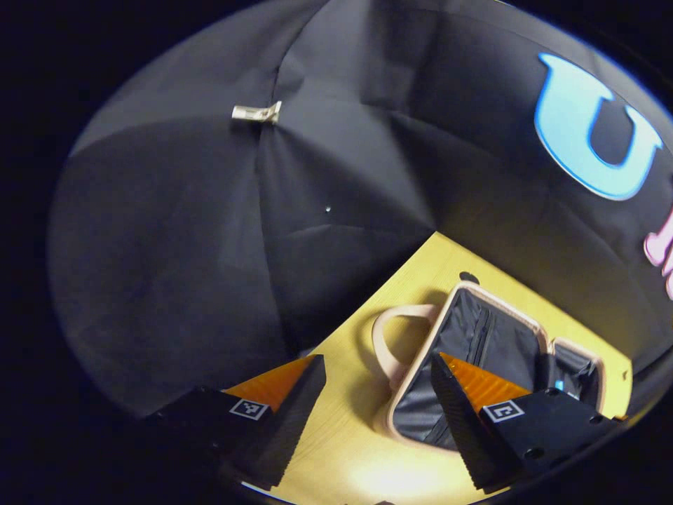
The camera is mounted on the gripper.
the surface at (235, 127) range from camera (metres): 0.281
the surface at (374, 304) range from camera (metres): 0.349
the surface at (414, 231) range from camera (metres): 0.598
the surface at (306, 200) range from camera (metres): 0.500
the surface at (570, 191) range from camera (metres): 0.227
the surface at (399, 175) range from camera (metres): 0.483
